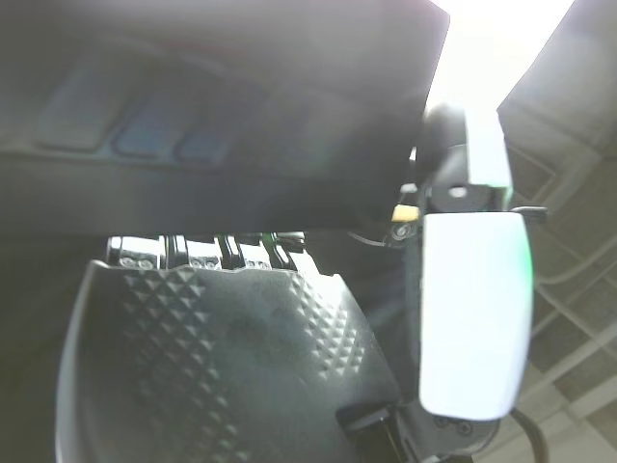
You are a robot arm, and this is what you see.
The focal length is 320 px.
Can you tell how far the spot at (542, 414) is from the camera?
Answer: 2.26 m.
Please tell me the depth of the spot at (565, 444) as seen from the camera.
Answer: 2.17 m.
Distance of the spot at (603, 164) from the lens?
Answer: 1.82 m.
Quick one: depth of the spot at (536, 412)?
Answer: 2.28 m.
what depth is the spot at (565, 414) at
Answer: 2.18 m.
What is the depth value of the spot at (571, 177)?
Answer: 1.90 m.
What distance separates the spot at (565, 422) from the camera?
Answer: 2.17 m.
